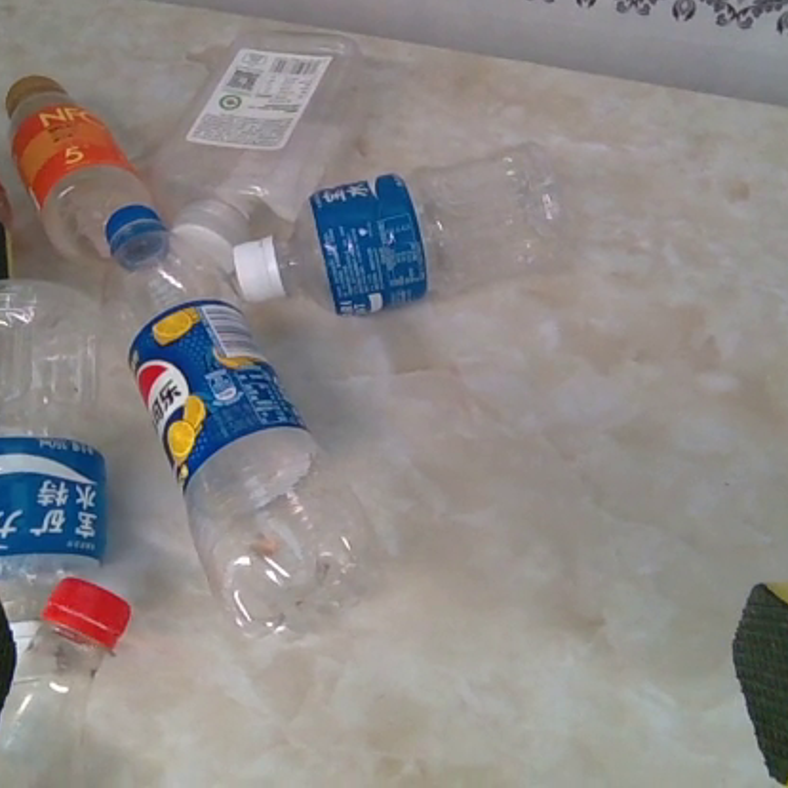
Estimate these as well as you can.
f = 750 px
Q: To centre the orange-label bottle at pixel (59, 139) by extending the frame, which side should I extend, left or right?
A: left
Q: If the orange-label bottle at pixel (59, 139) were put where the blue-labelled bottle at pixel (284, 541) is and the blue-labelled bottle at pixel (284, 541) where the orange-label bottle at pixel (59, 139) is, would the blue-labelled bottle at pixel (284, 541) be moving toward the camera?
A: no
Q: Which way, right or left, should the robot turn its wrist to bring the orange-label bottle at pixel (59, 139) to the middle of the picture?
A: left
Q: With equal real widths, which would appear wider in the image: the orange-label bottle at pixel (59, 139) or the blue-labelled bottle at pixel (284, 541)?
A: the blue-labelled bottle
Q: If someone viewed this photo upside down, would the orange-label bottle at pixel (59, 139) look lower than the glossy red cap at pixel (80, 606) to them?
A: yes
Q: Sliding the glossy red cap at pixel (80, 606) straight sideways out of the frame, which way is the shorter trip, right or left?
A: left
